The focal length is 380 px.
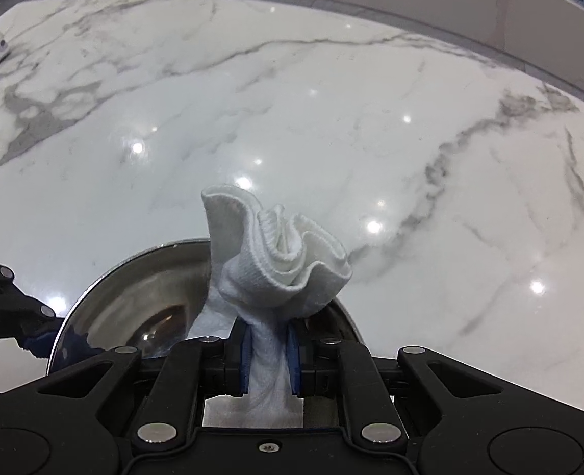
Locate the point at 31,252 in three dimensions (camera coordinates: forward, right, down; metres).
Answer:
(0.232, -0.188, 0.012)

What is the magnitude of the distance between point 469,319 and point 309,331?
0.14m

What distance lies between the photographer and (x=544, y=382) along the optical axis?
7.61 inches

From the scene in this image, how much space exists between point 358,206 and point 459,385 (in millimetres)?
188

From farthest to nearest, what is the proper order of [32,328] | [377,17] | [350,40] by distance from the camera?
[377,17], [350,40], [32,328]

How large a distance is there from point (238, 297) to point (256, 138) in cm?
19.2

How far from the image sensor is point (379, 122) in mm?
299

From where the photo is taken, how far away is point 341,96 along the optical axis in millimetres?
313

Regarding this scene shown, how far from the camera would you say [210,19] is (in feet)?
1.27

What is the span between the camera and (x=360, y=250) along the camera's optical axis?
0.24m

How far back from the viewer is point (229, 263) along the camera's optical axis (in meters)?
0.12

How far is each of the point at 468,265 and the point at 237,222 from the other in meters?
0.18

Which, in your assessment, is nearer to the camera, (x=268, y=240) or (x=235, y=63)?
(x=268, y=240)

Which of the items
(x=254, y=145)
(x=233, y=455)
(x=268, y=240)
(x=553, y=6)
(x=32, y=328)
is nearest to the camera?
(x=233, y=455)

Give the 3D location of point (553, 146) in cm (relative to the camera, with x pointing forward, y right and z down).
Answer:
(29.8, 25.3, -8.5)

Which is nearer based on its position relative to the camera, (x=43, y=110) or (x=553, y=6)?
(x=43, y=110)

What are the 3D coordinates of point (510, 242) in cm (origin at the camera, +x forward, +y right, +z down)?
(24.4, 15.9, 0.4)

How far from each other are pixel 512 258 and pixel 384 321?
0.11 meters

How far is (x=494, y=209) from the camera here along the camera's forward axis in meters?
0.26

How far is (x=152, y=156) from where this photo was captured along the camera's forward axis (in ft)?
0.91

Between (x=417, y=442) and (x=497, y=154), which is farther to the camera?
(x=497, y=154)

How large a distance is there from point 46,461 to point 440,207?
264 millimetres

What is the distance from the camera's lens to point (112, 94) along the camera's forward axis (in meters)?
0.32
